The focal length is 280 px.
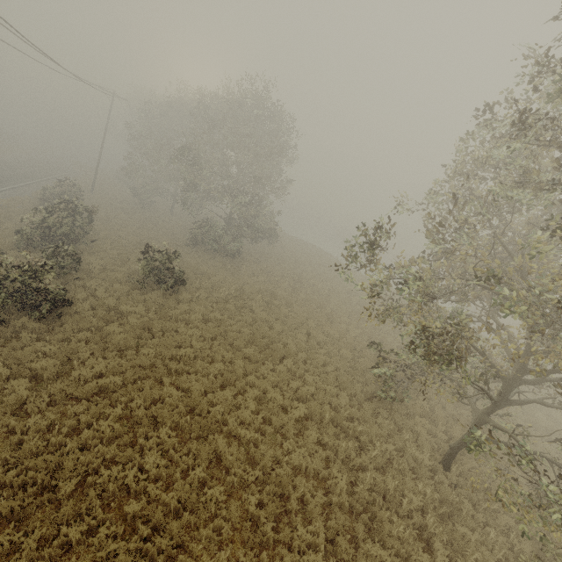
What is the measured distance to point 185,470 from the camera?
26.2ft

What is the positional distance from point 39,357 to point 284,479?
30.8ft

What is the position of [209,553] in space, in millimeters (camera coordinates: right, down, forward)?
(-1628, 6201, 6391)

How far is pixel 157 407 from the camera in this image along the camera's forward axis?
9312 millimetres

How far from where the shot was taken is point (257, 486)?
8133mm

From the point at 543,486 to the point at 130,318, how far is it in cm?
1475

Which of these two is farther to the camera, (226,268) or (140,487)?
(226,268)

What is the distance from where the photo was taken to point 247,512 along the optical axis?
24.5 ft

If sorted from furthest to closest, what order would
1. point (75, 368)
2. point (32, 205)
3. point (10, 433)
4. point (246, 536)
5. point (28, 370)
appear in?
point (32, 205) > point (75, 368) > point (28, 370) > point (10, 433) > point (246, 536)

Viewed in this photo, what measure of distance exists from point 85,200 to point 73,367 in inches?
1020

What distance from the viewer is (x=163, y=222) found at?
103 feet

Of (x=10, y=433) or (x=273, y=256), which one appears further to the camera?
(x=273, y=256)

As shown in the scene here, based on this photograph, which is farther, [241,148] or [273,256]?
[273,256]

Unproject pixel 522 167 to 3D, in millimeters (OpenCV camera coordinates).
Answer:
(5884, -2776, 6859)

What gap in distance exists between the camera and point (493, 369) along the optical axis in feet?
29.3

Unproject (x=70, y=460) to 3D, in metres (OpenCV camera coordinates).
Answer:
(-5.05, 4.32, 6.75)

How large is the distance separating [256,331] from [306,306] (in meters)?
6.50

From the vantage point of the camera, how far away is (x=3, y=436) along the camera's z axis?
7328 millimetres

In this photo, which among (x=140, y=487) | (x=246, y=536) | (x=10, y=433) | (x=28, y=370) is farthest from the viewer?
(x=28, y=370)

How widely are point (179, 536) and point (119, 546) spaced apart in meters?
1.26

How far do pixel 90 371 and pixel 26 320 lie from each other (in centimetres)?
370

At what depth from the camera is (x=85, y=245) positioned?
1944cm

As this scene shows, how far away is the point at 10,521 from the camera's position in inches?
237
